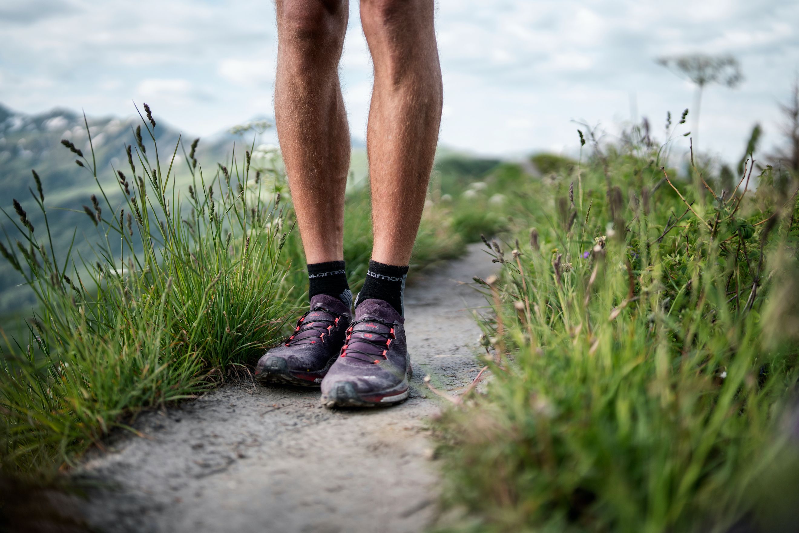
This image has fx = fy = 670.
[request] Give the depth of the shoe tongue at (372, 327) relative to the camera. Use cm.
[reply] 85.8 cm.
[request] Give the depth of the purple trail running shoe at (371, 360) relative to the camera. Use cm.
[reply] 82.2 cm.
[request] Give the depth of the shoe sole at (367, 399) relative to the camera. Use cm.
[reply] 77.7 cm.
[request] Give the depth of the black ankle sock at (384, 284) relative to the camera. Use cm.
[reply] 86.9 cm.
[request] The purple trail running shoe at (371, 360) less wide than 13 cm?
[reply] Yes.
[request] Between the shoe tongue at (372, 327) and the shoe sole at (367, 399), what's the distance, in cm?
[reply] 11.2 cm.
